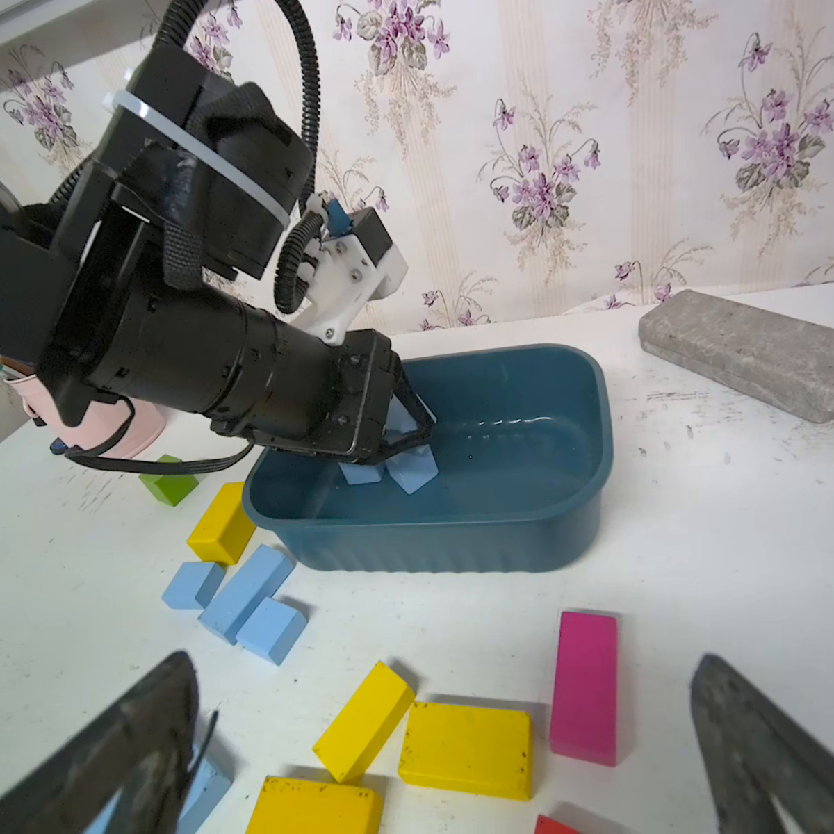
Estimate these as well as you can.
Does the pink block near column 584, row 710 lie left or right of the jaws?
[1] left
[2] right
2
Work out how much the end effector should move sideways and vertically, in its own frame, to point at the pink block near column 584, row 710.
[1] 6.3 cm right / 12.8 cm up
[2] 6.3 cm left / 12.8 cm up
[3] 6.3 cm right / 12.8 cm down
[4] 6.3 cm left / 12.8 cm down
3
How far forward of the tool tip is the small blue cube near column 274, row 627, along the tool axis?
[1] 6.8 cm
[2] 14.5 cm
2
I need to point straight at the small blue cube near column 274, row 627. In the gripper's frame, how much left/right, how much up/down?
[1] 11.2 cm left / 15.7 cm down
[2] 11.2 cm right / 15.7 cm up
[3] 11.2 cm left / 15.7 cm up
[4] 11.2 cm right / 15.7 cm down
1
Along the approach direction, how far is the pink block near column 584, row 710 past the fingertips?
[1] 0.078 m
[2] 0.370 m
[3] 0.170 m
1
